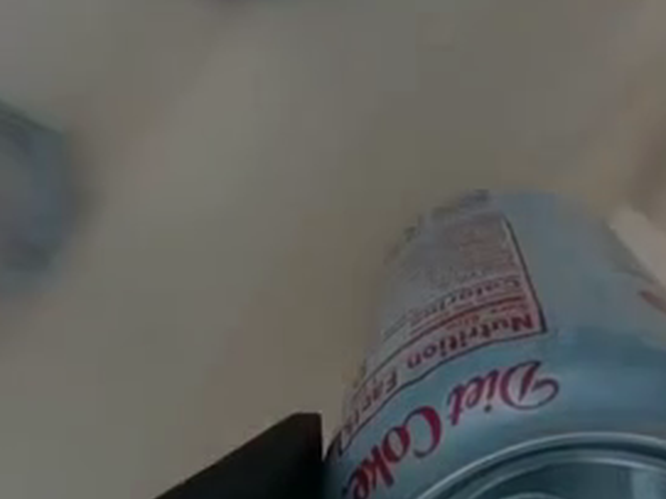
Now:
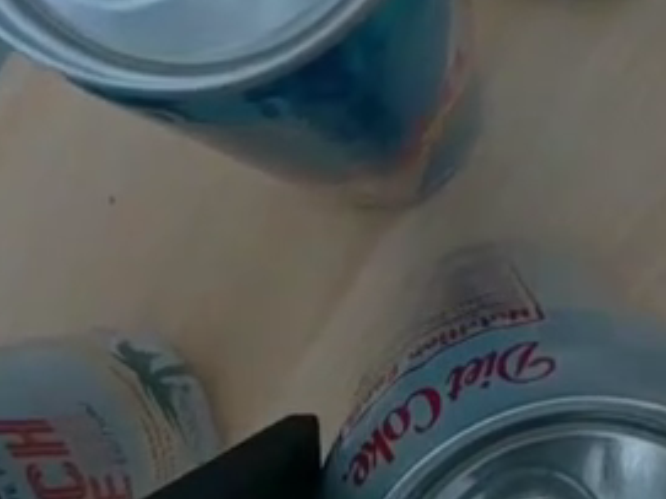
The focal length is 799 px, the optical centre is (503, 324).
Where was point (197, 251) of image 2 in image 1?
[69, 39]
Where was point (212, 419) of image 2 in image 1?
[77, 193]
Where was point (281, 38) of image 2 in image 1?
out of view
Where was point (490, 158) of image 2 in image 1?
out of view
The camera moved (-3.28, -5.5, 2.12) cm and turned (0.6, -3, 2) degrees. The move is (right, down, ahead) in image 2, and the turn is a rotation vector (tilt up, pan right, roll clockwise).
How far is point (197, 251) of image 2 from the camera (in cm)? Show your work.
Match in image 1: (69, 39)
Lens distortion: small
Without the rotation = (69, 39) rotated by (-0.6, 3, -2) degrees = (114, 70)
Parallax in y = 70 - 251 = -181 px
Pixels from centre = 70 - 324 = -254 px
Depth = (focal length * move down - pixels from centre * move ahead) / parallax = (799 * (-5.5) - (-254) * 2.12) / (-181) = (-4394.5 - (-538.48)) / (-181) = -3856.02 / (-181) = 21.3 cm
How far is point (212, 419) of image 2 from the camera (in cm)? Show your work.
Match in image 1: (77, 193)
Lens distortion: small
Without the rotation = (77, 193) rotated by (-0.6, 3, -2) degrees = (126, 219)
Parallax in y = 219 - 419 = -200 px
Pixels from centre = 219 - 324 = -105 px
Depth = (focal length * move down - pixels from centre * move ahead) / parallax = (799 * (-5.5) - (-105) * 2.12) / (-200) = (-4394.5 - (-222.6)) / (-200) = -4171.9 / (-200) = 20.9 cm
